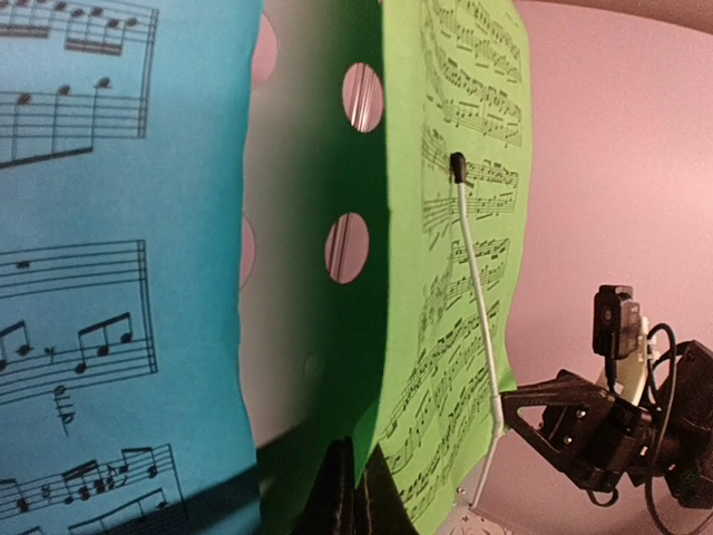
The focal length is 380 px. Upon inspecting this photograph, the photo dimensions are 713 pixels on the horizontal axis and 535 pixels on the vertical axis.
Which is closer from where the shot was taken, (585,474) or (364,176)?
(364,176)

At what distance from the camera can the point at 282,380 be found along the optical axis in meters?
0.085

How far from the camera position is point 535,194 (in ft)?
1.813

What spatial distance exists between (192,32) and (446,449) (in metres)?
0.199

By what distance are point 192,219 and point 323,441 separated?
6.9 cm

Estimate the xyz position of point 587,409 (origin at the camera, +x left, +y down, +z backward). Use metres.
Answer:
(-0.161, 0.101, -0.214)

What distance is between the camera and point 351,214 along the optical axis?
9.4 centimetres

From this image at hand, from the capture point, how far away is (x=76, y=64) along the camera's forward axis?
0.131ft

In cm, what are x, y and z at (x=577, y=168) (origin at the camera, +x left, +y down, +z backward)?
(-34.7, -14.5, -50.6)

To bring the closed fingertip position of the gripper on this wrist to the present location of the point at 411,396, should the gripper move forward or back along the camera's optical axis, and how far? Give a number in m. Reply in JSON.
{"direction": "forward", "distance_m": 0.038}

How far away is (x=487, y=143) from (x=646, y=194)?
472 mm

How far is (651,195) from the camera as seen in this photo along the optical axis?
44.2cm

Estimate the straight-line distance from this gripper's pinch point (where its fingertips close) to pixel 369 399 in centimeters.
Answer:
1.8

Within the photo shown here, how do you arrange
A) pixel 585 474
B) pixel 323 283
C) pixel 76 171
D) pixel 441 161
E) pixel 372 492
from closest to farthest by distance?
pixel 76 171 < pixel 372 492 < pixel 323 283 < pixel 441 161 < pixel 585 474

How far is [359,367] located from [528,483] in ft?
2.305

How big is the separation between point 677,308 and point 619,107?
32.0 cm

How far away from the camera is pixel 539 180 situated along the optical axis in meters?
0.546

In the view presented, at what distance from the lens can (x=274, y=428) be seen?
3.34 inches

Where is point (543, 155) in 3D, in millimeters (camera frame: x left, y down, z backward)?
(-301, -170, -535)

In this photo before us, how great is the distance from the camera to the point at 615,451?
18.9 cm

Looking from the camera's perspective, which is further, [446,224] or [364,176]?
[446,224]

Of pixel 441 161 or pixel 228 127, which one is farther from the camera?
pixel 441 161

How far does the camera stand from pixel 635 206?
460mm

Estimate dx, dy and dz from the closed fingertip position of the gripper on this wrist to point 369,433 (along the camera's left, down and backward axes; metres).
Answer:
(-0.004, -0.006, -0.001)

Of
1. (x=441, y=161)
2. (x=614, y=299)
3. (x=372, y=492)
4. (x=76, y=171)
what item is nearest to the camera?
(x=76, y=171)

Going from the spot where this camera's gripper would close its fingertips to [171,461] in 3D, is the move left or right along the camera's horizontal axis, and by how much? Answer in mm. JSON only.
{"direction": "left", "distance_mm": 37}

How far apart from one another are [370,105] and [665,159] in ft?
1.903
